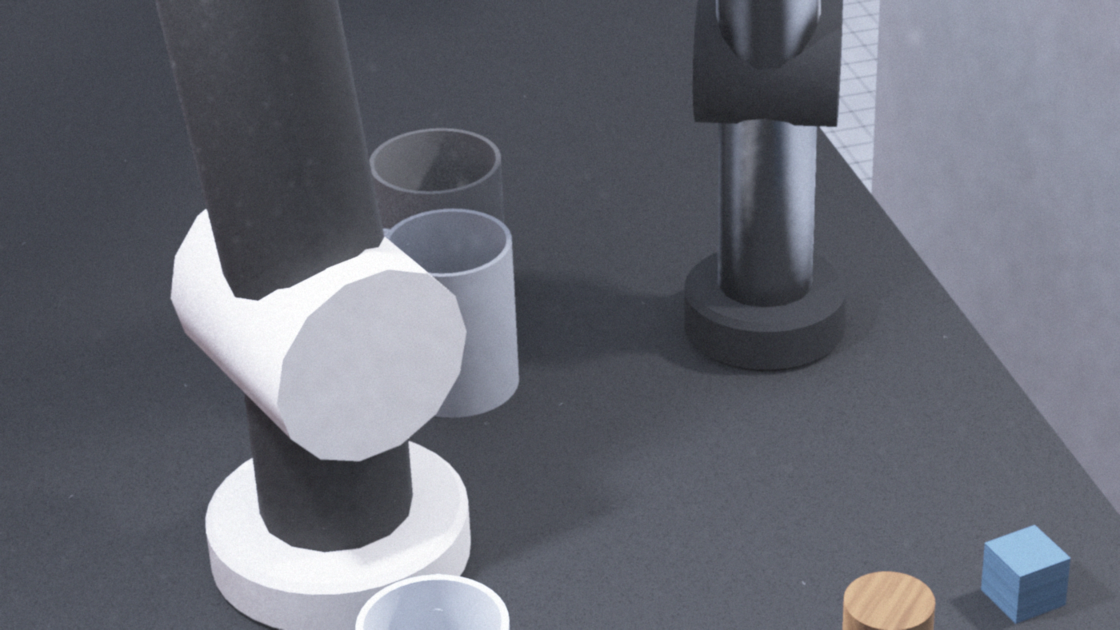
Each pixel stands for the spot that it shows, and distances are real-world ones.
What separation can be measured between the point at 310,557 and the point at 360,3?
728 mm

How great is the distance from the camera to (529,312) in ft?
5.043

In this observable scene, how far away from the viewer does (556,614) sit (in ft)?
4.243

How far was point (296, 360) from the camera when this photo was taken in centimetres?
118.4

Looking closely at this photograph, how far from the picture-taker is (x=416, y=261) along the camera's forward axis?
57.54 inches

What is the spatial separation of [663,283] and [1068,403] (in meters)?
0.681

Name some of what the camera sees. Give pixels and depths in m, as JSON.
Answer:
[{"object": "block", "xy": [1025, 574], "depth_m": 1.259}]

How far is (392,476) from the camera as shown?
4.210ft

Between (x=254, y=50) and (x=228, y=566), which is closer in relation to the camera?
(x=254, y=50)

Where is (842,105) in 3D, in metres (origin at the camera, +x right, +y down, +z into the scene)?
(0.410, -0.304, 3.563)

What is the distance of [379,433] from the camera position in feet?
4.056

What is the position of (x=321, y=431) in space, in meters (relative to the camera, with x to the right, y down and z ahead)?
(-0.118, 0.057, 1.213)

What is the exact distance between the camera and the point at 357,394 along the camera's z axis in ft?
3.989

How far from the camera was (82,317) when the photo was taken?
1.548 m

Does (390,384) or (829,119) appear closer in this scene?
(390,384)

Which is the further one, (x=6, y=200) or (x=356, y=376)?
(x=6, y=200)

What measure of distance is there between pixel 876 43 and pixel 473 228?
2.356 m

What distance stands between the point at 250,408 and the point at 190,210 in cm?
41.7
